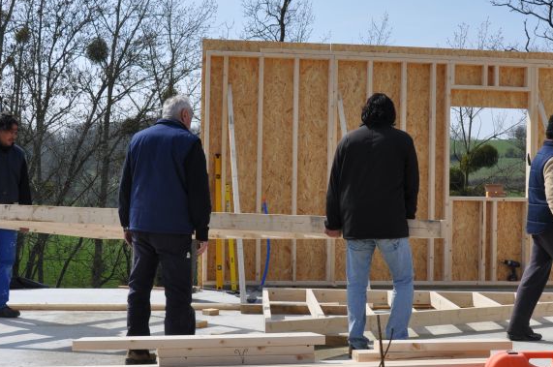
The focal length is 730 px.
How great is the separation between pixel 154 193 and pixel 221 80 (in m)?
4.95

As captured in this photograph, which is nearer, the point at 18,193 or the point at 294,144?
the point at 18,193

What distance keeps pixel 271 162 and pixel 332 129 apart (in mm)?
874

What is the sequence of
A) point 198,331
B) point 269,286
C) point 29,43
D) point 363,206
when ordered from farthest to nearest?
point 29,43 → point 269,286 → point 198,331 → point 363,206

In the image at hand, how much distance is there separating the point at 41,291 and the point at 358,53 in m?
4.70

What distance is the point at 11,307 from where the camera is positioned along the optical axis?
21.9 ft

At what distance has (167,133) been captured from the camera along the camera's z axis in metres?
4.41

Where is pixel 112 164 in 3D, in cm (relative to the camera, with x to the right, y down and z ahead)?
(-373, -45, 1698)

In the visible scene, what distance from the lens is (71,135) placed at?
1672 cm

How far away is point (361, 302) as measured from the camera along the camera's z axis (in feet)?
16.0

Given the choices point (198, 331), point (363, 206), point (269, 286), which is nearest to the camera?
point (363, 206)

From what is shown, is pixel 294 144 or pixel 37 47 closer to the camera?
pixel 294 144

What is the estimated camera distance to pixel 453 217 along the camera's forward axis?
960 cm

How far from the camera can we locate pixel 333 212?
4.90 m

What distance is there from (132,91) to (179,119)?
12837 millimetres

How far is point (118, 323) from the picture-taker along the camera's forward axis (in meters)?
6.38

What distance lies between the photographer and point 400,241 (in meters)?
4.71

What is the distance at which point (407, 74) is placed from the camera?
9342mm

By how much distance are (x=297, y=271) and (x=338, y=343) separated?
3.85m

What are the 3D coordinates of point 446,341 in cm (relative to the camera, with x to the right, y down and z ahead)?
(97, 90, 416)

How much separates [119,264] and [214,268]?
35.4 ft

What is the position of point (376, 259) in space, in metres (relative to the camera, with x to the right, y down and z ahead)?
(1.28, 0.97, 9.38)
